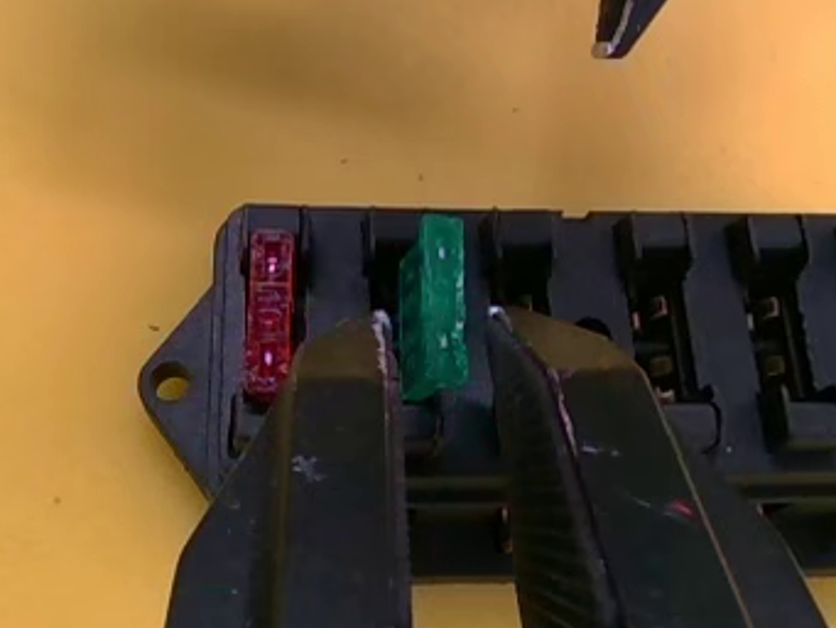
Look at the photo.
(1) Measure longest side of the green fuse at pixel (435,359). (in mm) Just the number.
Solution: 23
(2) depth of the green fuse at pixel (435,359)
(in mm) Just the number.
Solution: 113
(3) What depth does the camera see the seated red fuse at pixel (270,271) at? (in mm) Just the number.
Solution: 124
